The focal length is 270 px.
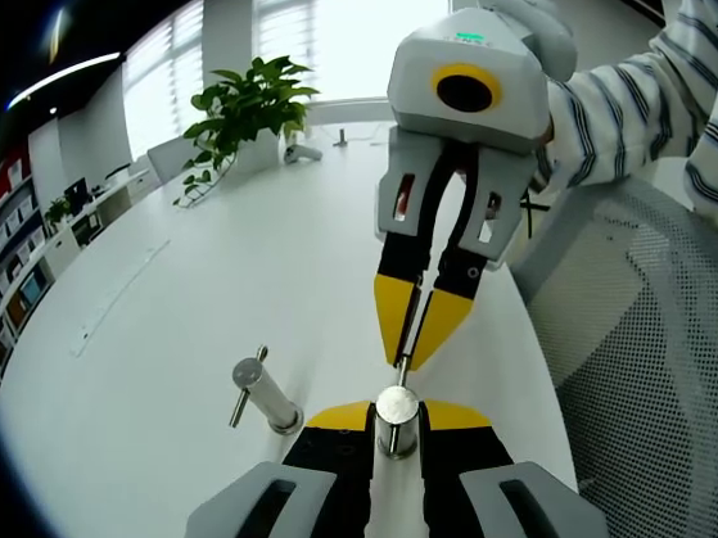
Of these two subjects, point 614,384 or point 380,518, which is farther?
point 614,384

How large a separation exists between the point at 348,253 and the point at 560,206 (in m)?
0.251

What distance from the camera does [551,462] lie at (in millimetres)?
113

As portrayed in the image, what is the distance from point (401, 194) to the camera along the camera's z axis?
13.8 cm

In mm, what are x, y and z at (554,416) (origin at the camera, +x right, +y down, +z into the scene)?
(140, 108, 139)

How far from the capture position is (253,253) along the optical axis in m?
0.359

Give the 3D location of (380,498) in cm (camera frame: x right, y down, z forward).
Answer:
(0.8, 13.6, 12.0)

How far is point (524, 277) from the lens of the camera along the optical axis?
0.888 feet

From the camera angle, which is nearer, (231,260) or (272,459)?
(272,459)

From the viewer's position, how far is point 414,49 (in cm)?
7.8

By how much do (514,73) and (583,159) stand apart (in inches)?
4.90

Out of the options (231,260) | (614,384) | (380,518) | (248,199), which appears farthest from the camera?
(248,199)

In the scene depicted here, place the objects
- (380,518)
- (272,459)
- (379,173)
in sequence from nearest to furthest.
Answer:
1. (380,518)
2. (272,459)
3. (379,173)

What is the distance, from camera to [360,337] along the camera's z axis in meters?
0.227

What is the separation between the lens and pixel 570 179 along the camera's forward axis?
15.3 cm

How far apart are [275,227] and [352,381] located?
0.295 m

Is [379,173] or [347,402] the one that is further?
[379,173]

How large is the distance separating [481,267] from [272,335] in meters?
0.189

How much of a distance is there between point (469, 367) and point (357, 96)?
243.7 cm

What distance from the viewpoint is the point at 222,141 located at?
0.646m

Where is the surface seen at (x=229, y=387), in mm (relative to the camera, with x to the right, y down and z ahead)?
(-110, 95, 193)

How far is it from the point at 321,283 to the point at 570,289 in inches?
10.51

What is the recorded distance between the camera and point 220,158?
621 mm
